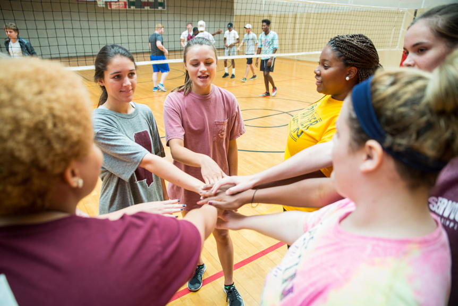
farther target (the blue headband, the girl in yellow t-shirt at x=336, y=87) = girl in yellow t-shirt
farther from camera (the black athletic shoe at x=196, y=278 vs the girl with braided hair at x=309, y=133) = black athletic shoe
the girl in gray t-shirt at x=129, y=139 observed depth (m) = 1.36
